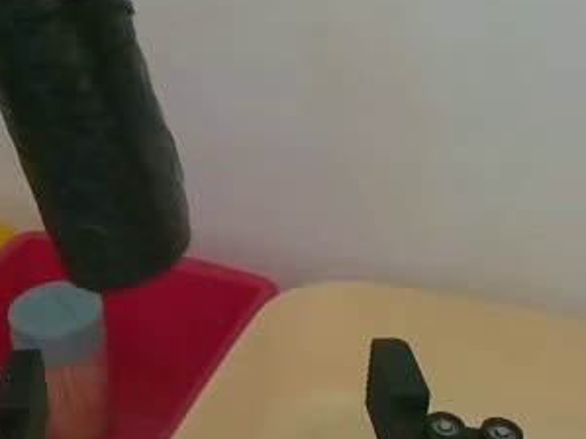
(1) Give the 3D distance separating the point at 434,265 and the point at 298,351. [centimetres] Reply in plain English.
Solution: The distance separating the point at 434,265 and the point at 298,351 is roughly 10.2 cm.
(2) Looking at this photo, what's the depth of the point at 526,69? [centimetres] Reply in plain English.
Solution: From where the picture was taken, the point at 526,69 is about 41.8 cm away.
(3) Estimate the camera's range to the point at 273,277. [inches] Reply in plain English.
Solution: The point at 273,277 lies at roughly 20.8 in from the camera.
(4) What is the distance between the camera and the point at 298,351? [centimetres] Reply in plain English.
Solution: The camera is separated from the point at 298,351 by 45.5 cm.
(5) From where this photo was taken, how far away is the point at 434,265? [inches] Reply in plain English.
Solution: The range from the camera to the point at 434,265 is 19.3 in.
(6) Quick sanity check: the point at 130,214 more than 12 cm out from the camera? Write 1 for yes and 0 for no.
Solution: 1
